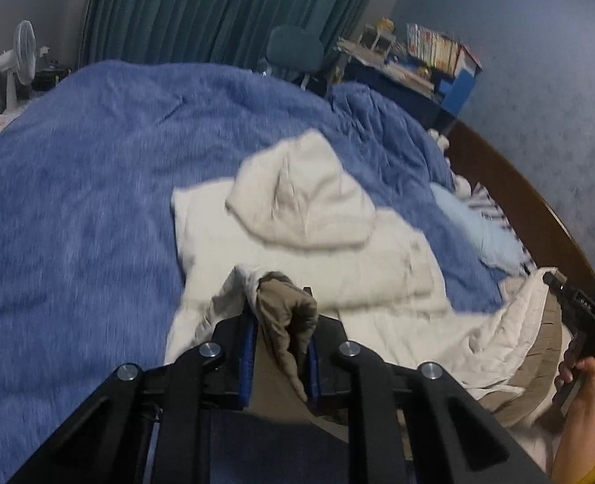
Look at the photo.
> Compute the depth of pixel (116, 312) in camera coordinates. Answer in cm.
24.6 cm
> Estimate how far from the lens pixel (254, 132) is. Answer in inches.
25.1 in
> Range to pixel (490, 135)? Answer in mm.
1143 mm
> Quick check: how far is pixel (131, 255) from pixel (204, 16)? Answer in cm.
207.4 cm
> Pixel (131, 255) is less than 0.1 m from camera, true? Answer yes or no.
no
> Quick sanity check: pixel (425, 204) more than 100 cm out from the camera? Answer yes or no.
no
